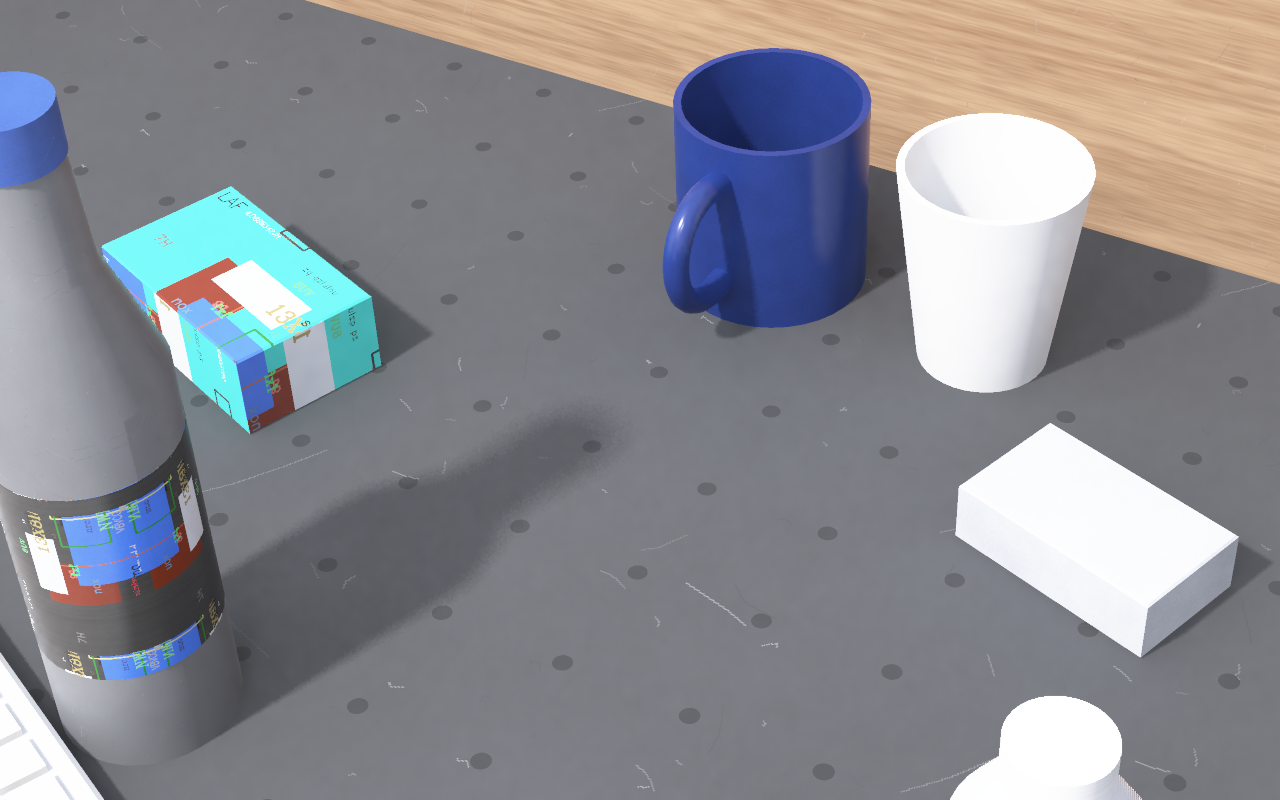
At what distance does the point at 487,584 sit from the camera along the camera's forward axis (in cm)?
78.8

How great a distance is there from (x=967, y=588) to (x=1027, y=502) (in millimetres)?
36

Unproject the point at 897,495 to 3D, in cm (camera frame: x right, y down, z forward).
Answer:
(9.2, 3.4, 81.4)

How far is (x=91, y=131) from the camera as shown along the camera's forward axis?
1.02 meters

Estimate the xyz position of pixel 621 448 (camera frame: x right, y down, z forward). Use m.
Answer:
(-0.007, 0.018, 0.839)

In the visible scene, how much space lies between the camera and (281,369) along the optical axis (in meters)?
0.85

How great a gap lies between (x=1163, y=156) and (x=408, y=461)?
0.43 m

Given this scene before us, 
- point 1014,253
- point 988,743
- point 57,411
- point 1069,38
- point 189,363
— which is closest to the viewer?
point 57,411

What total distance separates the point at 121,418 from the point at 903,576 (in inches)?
10.97

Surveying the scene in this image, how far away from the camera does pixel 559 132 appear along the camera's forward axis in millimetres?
1001

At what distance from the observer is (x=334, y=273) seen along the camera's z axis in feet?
2.85

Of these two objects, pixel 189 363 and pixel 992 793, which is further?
pixel 189 363

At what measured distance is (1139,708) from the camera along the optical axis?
0.73 metres

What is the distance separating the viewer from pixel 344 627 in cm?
77.4

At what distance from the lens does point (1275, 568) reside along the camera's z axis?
0.78 metres

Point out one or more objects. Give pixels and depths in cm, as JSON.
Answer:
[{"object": "mug", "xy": [767, 203], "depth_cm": 85.2}, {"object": "box", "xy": [247, 307], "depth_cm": 85.5}]

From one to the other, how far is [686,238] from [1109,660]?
217mm

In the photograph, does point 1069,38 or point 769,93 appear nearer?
point 769,93
